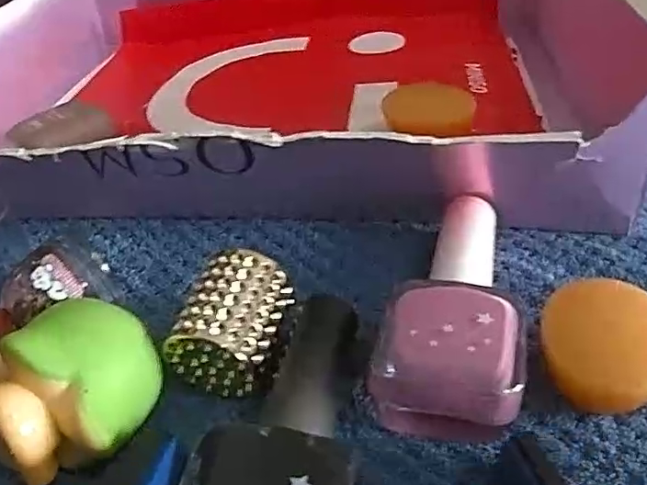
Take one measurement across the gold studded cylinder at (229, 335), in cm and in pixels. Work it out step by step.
Actual size: about 3.8 cm
Edges: (203, 390), (268, 257)
Apparent size = sqrt((268 - 203)^2 + (390 - 257)^2) = 148 px
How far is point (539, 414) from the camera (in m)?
0.13
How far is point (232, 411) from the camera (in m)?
0.14
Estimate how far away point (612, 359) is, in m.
0.12
